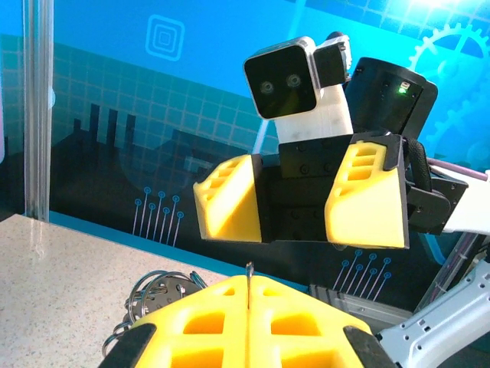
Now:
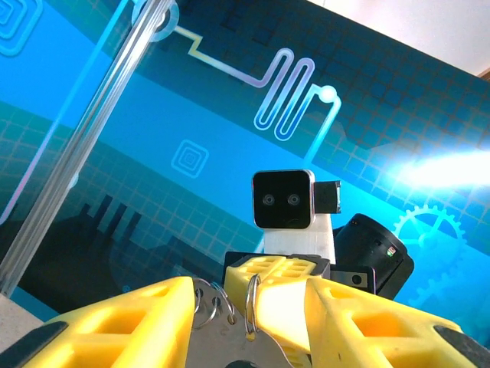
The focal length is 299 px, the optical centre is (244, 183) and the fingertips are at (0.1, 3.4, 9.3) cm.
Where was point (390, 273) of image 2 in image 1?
[409, 109]
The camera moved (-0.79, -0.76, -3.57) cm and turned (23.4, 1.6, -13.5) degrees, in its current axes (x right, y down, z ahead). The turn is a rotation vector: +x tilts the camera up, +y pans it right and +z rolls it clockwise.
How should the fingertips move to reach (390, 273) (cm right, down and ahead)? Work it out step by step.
In image 1: (409, 109)
Lens distortion: small
Without the rotation = (409, 109) rotated by (-23.4, -1.6, 13.5) degrees = (398, 272)
Shift in x = 398 - 390 = 8 px, too small to triangulate
Estimated depth ≈ 25.8 cm
Right of the camera = (x - centre x) * depth / focal length = (390 - 244) * 25.8 / 299 = 12.6 cm
Down from the camera = (y - centre y) * depth / focal length = (273 - 183) * 25.8 / 299 = 7.8 cm
Offset = (right, down, depth) - fingertips = (12.6, 7.8, 25.8) - (0.1, 3.4, 9.3) = (12.5, 4.4, 16.5) cm
Between the fingers? no
